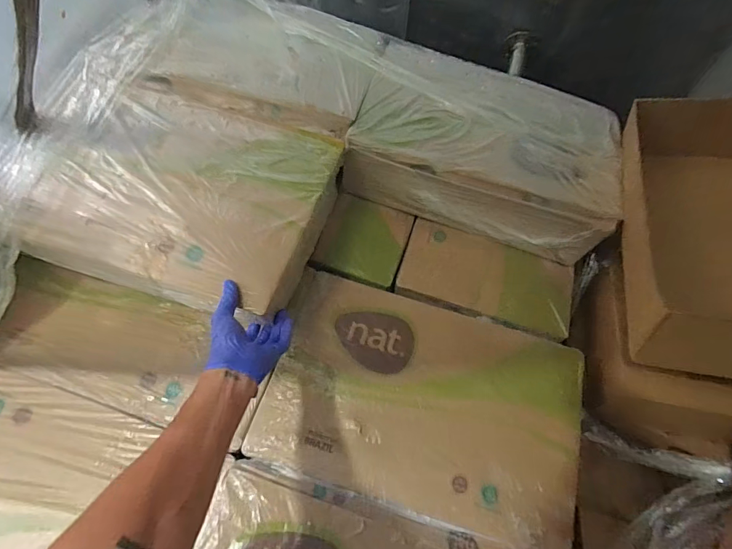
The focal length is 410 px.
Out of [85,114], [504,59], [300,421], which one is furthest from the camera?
[504,59]

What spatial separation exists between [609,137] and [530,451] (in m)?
0.577

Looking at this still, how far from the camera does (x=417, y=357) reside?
672 mm

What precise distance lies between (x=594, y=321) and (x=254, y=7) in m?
0.887

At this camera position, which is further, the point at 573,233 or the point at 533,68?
the point at 533,68

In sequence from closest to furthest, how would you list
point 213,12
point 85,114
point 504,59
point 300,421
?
point 300,421
point 85,114
point 213,12
point 504,59

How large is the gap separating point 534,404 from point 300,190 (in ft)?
1.641

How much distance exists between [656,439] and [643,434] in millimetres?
20

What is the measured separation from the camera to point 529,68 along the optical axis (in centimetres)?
108.8

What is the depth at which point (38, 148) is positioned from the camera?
62.9cm

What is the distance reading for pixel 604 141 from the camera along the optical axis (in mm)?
734

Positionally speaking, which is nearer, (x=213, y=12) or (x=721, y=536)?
(x=721, y=536)

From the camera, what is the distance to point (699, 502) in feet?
2.166

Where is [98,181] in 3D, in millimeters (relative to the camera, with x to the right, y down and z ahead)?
(-397, -137, 627)

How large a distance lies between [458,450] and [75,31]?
0.939 m

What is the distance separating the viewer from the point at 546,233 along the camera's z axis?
690 millimetres

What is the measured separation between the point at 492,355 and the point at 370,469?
266 mm

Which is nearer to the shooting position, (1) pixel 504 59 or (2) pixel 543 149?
(2) pixel 543 149

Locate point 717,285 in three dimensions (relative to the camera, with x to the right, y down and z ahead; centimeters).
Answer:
(72.0, 2.4, 80.6)

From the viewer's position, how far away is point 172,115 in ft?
2.260

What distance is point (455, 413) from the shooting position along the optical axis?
653 mm

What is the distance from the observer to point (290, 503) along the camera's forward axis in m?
0.567

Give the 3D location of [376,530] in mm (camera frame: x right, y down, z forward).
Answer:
(16, 357, 569)
